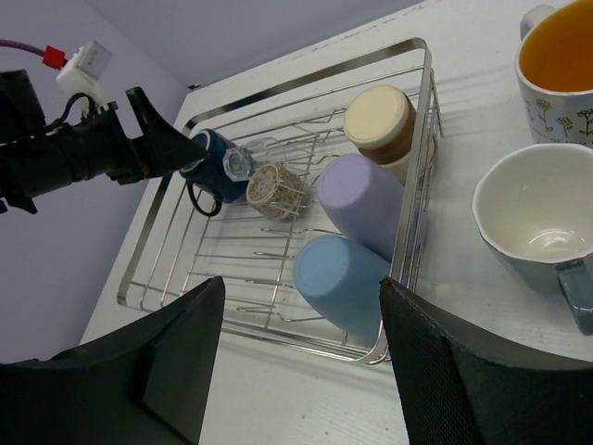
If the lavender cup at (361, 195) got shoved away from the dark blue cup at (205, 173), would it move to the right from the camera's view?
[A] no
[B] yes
B
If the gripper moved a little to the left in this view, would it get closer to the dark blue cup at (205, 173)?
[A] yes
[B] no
A
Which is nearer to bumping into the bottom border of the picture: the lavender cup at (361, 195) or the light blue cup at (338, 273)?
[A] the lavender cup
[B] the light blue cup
B
